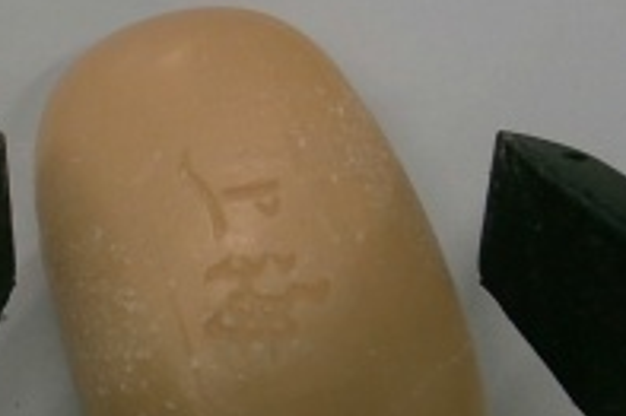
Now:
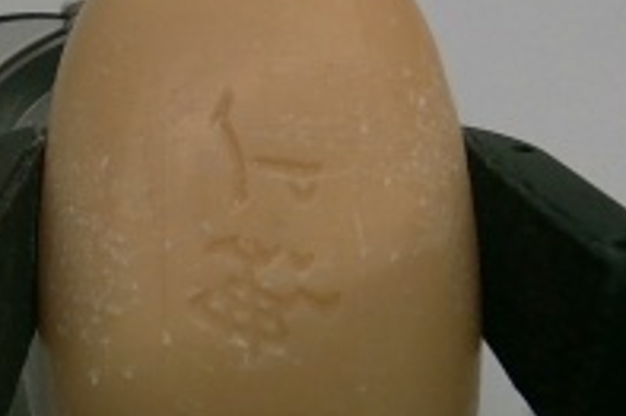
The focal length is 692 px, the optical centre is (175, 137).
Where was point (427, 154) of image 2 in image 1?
moved
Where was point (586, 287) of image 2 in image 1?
on the gripper
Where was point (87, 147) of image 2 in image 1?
moved
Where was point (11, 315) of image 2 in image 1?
on the gripper
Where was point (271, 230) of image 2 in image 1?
moved
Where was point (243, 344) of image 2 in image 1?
moved
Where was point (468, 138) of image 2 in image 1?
on the gripper
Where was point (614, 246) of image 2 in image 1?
on the gripper
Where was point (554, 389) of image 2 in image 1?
on the gripper
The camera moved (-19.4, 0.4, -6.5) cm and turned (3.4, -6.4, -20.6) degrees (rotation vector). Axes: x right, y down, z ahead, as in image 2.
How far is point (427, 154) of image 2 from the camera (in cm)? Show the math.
Match in image 1: it moved, so can't triangulate
Depth by eye ≈ 8.2 cm
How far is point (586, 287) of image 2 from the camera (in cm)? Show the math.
Match in image 1: it moves with the camera, so can't triangulate
Depth by eye ≈ 6.9 cm
